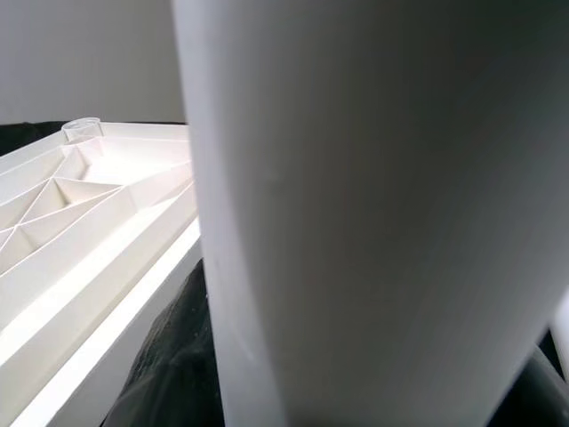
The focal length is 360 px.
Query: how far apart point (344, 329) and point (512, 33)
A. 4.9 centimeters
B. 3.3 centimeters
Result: A.
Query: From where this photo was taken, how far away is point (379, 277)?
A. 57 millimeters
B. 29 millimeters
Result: A.
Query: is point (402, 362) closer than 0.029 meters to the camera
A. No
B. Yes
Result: A.
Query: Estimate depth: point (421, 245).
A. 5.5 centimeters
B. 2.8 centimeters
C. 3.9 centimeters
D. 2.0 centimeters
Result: A.
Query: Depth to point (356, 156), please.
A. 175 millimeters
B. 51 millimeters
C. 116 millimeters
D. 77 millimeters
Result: B.
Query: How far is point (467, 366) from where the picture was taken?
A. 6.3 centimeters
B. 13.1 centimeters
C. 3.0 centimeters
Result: A.
